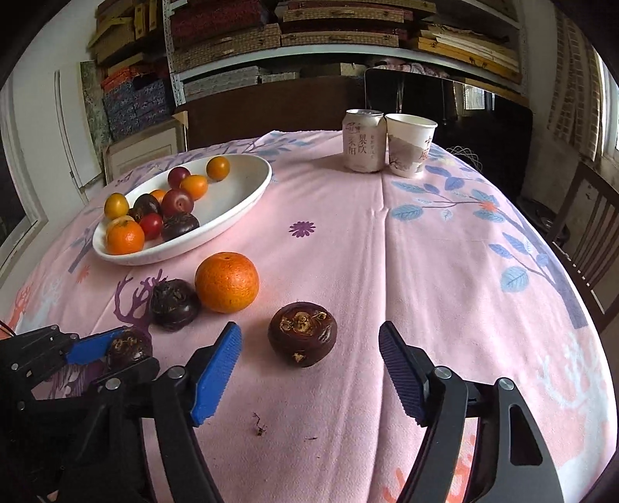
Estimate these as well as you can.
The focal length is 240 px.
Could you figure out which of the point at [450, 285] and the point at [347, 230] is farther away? the point at [347, 230]
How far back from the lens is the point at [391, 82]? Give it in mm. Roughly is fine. 737 millimetres
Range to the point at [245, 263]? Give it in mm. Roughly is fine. 158 millimetres
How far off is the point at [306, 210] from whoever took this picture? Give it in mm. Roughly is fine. 258 millimetres
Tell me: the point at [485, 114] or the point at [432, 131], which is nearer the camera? the point at [432, 131]
